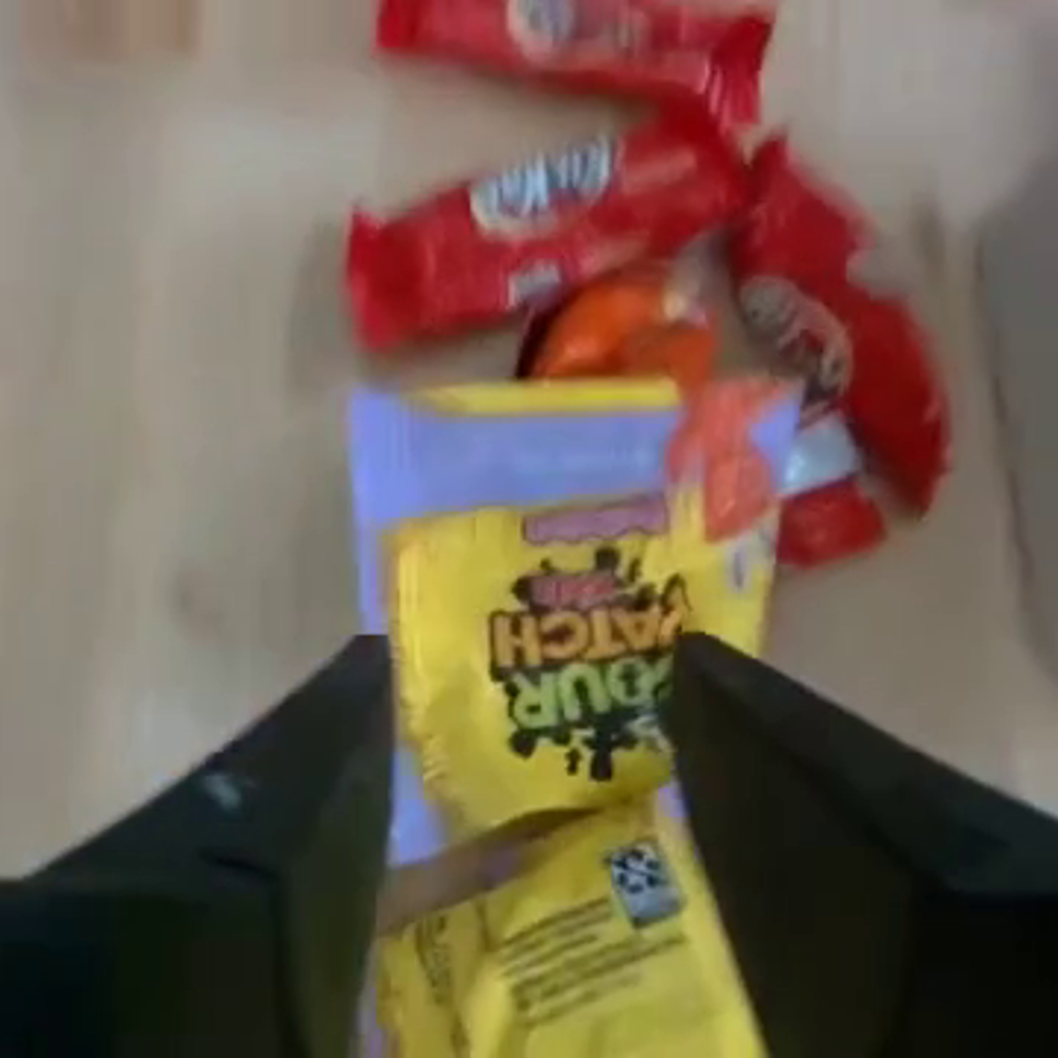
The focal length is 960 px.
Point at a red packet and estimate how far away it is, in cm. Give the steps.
Location: (603, 204)
Edge pixels: (349, 291), (742, 169)
Size in pixels = √((742 − 349)² + (291 − 169)²) = 412 px
Physical size ≈ 8.6 cm
Distance from the camera = focal length × physical size / size in pixels = 960 × 8.6 / 412 = 20.0 cm
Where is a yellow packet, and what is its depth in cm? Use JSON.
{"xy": [571, 968], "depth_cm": 15.5}
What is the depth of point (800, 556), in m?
0.187
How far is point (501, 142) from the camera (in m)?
0.220
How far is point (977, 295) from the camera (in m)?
0.218
